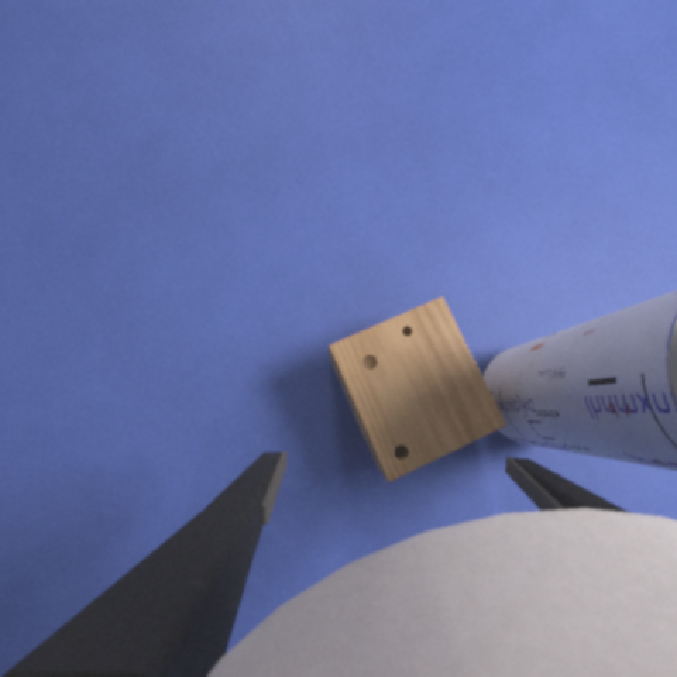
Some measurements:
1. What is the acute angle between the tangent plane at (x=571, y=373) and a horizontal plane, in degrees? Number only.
90
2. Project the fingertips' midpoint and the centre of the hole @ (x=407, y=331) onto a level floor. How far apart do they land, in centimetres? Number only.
5.3
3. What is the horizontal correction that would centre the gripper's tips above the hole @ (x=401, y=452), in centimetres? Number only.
0.7
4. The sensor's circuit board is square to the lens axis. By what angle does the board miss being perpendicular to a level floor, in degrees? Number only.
80
